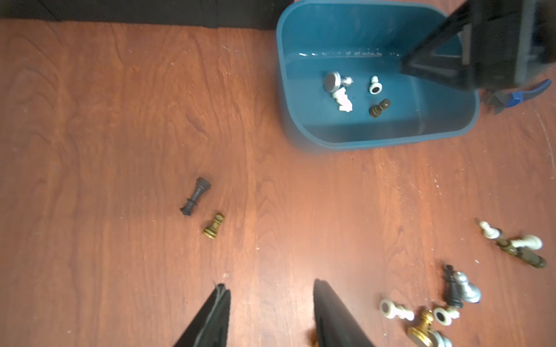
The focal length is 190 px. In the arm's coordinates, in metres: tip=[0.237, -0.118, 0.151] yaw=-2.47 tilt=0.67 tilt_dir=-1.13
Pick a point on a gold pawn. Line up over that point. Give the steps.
Gold pawn: at (214, 227)
Spot straight below the gripper: (254, 242)
Error right in the image ≈ -0.046 m
Error up in the image ≈ 0.018 m
Image right, in the arm's axes = (cos(yaw), sin(yaw)) = (cos(-2.47), sin(-2.47)) = (-0.783, -0.622)
Image up, in the arm's axes = (-sin(yaw), cos(yaw)) = (0.622, -0.783)
Move = error right · image right + error up · image up = -0.046 · (-0.783, -0.622) + 0.018 · (0.622, -0.783) = (0.047, 0.015) m
Goal = tip + move = (0.237, -0.118) + (0.047, 0.015) = (0.284, -0.103) m
Length of the move = √(0.047² + 0.015²) = 0.049 m
Already lined up (within 0.02 m)? 0.049 ≥ 0.02, so no
